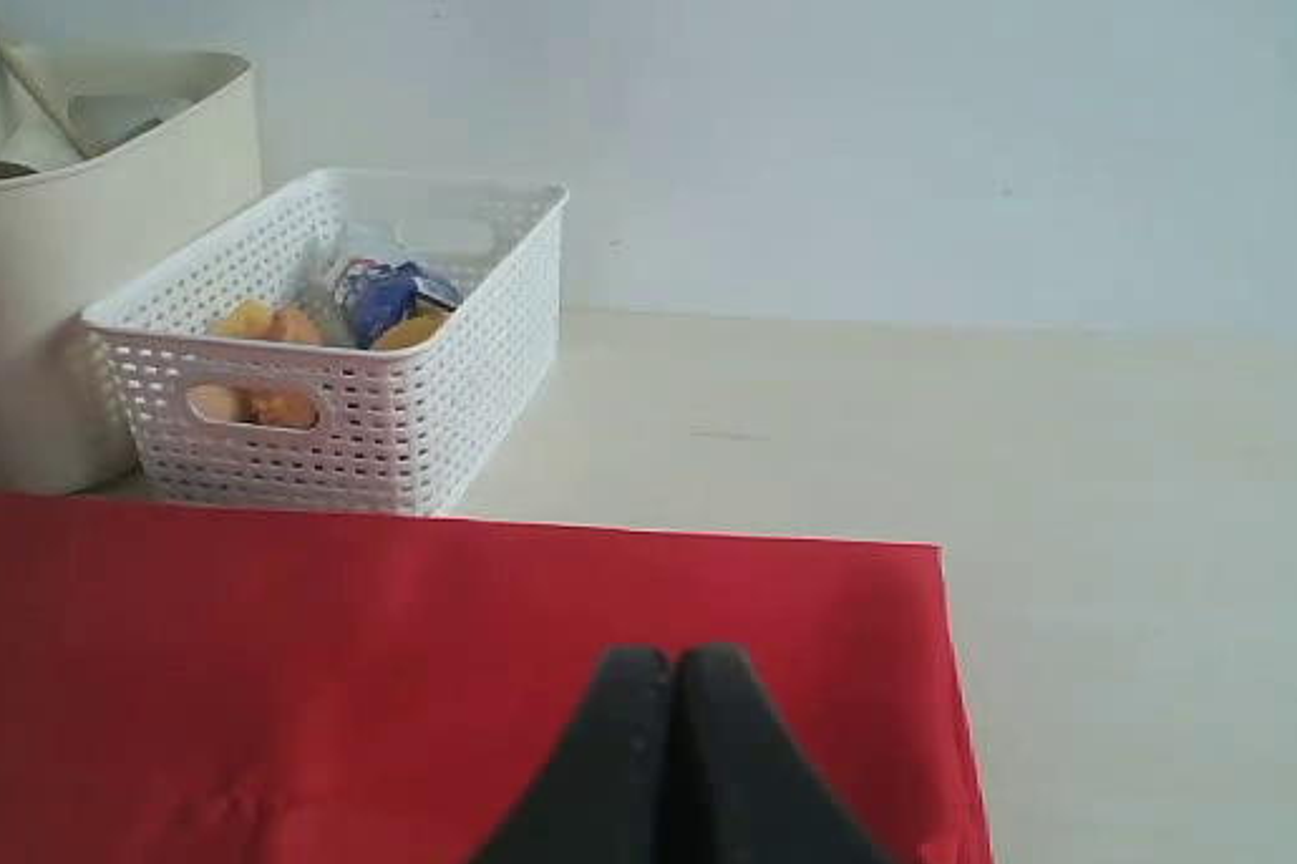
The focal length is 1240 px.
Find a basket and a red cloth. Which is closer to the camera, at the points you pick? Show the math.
Basket: pixel (409, 426), depth ≈ 48.3 cm
Red cloth: pixel (185, 749), depth ≈ 38.8 cm
Compare the depths: 38.8 < 48.3
Answer: red cloth
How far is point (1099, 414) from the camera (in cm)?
60.8
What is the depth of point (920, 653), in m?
0.427
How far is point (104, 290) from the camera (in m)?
0.518
